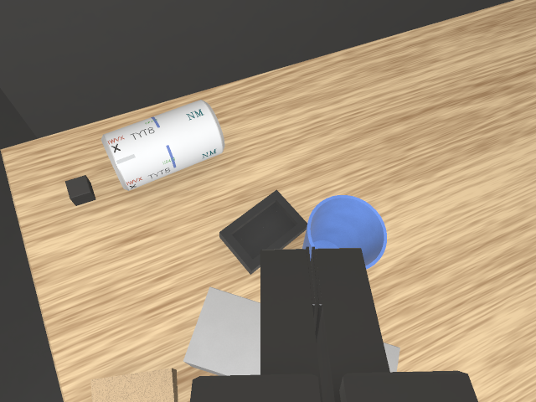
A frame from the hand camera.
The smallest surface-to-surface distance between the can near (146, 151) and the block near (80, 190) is 3.0 centimeters.
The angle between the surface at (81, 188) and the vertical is 90 deg.
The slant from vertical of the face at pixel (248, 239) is 90 deg.
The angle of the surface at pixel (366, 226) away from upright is 7 deg.
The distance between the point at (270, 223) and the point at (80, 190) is 21.1 centimeters.
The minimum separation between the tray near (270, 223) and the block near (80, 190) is 14.6 centimeters.
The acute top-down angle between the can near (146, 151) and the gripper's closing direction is 27 deg.
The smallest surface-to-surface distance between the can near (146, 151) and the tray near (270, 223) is 7.4 centimeters.
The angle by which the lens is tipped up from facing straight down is 24 deg.
